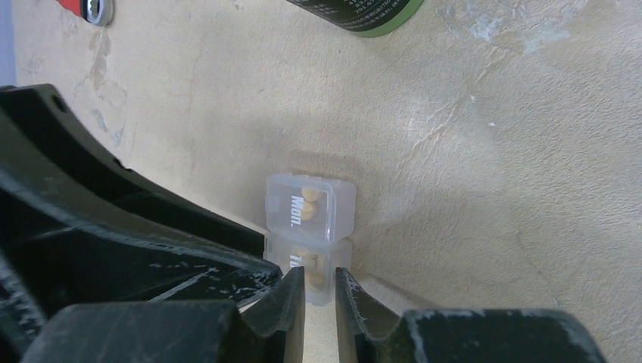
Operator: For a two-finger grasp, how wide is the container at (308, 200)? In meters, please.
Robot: 0.030 m
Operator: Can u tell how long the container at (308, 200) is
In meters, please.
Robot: 0.044 m
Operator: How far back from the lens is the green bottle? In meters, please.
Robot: 0.124 m
